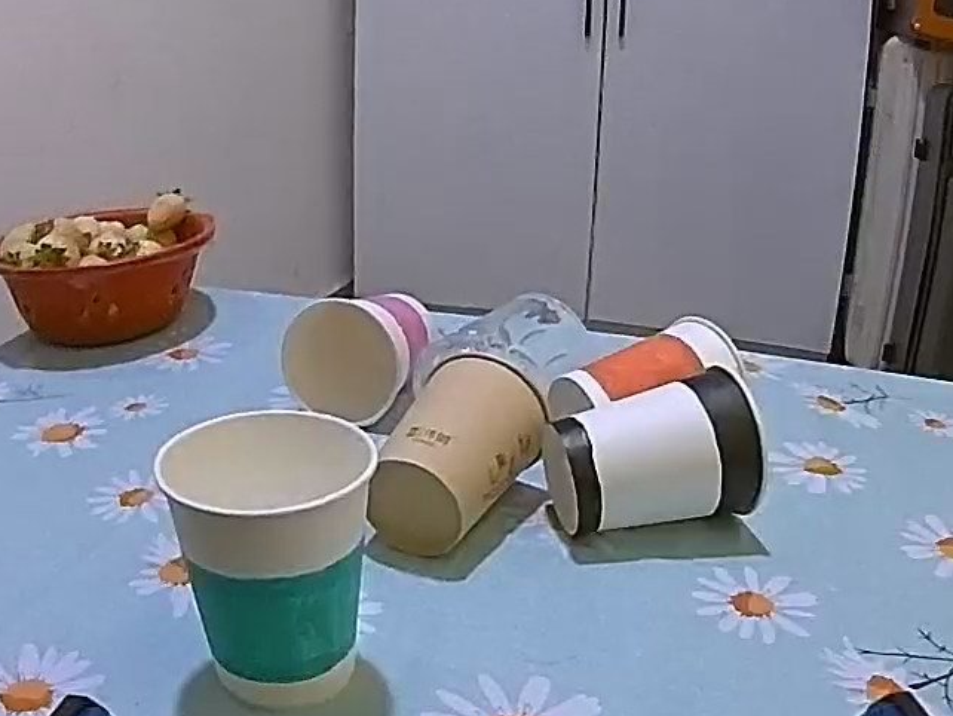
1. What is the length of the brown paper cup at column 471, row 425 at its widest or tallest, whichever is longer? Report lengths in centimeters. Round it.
About 10 cm.
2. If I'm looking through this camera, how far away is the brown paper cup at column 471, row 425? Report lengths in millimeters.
About 410 mm.
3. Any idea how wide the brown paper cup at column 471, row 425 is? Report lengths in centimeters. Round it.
About 6 cm.
